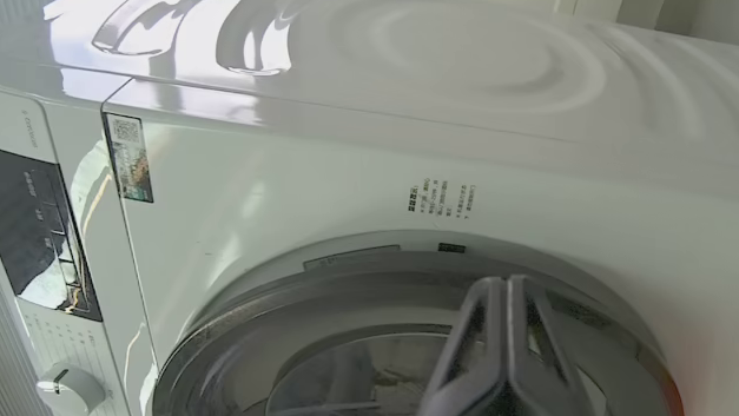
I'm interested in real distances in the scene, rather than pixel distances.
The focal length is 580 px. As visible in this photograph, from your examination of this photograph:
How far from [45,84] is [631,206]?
1.389ft

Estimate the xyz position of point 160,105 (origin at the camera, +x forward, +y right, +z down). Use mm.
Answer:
(433, -142, -71)

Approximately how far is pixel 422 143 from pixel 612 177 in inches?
5.46

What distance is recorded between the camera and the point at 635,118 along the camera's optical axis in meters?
0.473

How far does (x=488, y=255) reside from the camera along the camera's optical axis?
1.427ft

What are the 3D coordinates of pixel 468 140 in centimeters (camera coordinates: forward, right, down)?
(42.1, 7.2, -5.0)

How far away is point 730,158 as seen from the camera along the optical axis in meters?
0.425

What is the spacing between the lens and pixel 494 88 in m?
0.500

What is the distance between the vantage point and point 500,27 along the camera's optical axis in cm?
64.0

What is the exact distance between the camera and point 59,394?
0.602m

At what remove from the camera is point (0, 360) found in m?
2.089

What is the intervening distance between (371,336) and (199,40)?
0.952ft

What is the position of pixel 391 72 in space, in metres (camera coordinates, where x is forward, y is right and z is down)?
(0.510, 0.019, -0.119)

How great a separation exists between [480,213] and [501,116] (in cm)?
8.9

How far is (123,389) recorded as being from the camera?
597 mm

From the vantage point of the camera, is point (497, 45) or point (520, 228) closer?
point (520, 228)

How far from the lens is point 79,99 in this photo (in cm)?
43.2

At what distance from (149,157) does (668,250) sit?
387 millimetres

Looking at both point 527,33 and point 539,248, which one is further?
point 527,33

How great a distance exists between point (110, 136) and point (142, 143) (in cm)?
2.2
